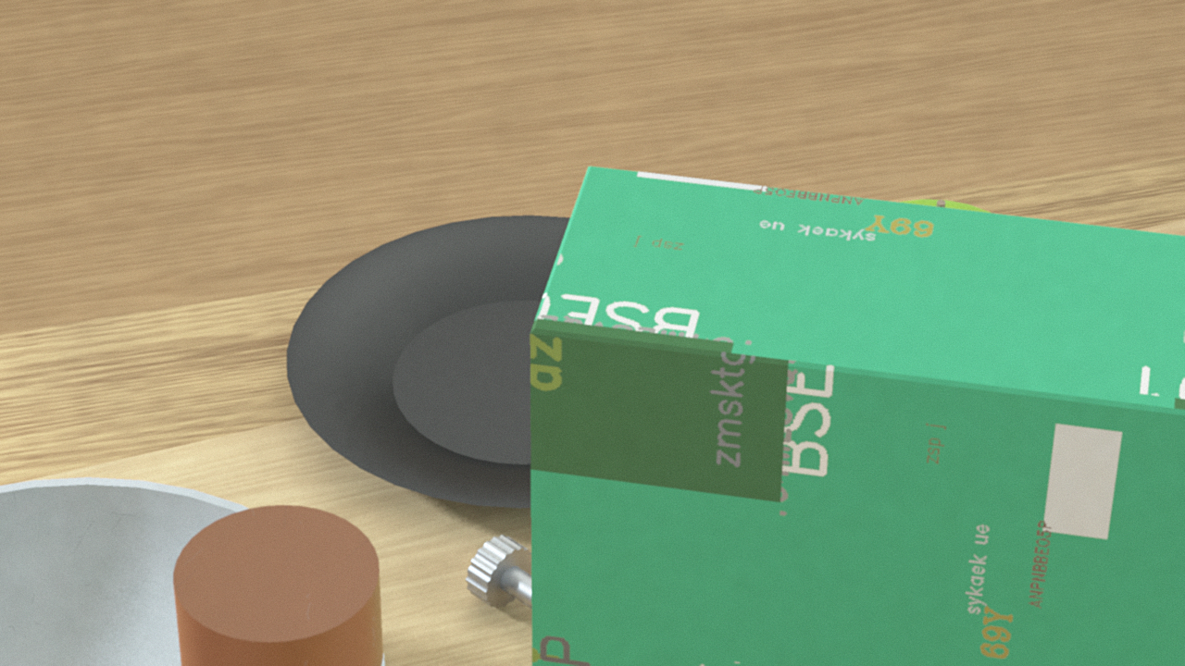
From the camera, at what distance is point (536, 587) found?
0.687 metres

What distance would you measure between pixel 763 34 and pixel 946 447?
221.9 cm

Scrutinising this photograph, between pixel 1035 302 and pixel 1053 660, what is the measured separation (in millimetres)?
77

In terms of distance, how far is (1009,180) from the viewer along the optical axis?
2.663 meters

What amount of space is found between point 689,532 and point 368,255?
0.361 metres

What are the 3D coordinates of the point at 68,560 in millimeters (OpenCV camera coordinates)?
(-145, 63, 882)

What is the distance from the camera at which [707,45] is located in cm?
282.6

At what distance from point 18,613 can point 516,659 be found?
0.451 ft

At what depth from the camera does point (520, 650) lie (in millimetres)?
889

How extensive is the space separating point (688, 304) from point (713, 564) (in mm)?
59

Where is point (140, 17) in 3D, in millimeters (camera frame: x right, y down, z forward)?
(-404, -282, 2856)

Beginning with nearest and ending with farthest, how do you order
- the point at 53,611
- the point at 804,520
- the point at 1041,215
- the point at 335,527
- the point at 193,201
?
the point at 335,527 → the point at 804,520 → the point at 53,611 → the point at 1041,215 → the point at 193,201

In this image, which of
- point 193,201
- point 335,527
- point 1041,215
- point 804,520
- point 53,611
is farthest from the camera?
point 193,201

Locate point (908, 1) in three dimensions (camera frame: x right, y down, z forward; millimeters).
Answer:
(285, -299, 2887)

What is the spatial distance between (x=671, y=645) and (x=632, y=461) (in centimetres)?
5.1

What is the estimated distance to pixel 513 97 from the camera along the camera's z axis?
2.757m

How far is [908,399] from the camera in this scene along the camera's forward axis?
2.089ft

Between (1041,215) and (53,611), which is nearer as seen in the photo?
(53,611)

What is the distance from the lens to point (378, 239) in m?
2.590

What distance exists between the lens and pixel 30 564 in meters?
0.881

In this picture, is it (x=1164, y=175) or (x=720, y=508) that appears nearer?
(x=720, y=508)

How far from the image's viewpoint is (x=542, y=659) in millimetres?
699
